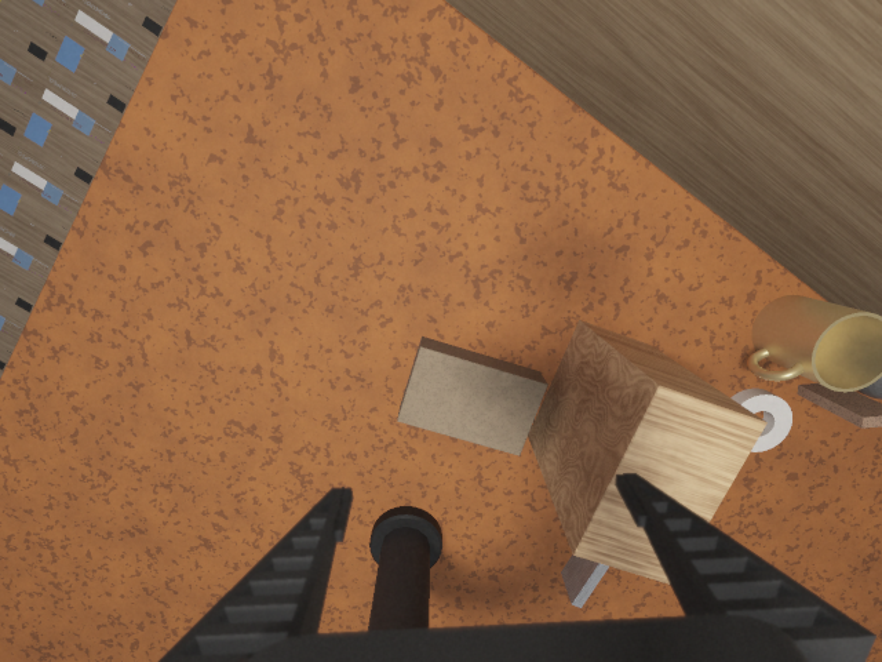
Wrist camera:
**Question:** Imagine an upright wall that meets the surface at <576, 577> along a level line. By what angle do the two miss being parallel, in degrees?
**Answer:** 0

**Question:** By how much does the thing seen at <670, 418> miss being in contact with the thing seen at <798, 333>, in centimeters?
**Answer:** 9.2

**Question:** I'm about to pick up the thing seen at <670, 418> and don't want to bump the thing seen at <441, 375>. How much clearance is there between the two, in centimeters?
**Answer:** 1.5

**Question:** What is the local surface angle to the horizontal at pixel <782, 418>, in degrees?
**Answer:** 1

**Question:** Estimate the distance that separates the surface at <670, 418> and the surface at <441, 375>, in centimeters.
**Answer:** 22.7

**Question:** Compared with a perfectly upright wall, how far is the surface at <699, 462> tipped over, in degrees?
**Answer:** 90

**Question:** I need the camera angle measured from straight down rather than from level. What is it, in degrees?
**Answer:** 15

